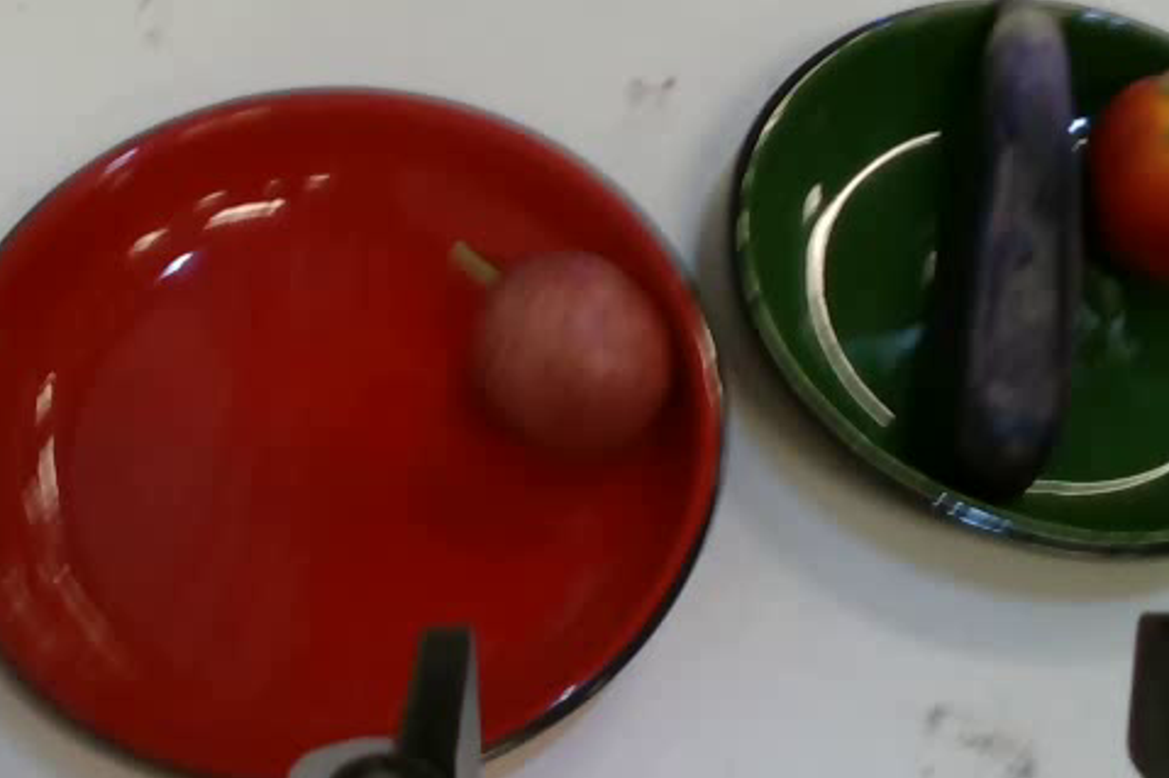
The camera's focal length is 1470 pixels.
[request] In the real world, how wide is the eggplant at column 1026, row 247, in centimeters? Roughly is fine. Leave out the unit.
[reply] 4
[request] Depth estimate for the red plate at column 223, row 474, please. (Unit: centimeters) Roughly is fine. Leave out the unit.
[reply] 48
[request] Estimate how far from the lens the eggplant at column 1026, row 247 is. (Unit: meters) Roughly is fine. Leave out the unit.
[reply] 0.49
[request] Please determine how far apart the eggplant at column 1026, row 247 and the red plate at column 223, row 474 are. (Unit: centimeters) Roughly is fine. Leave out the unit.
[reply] 27
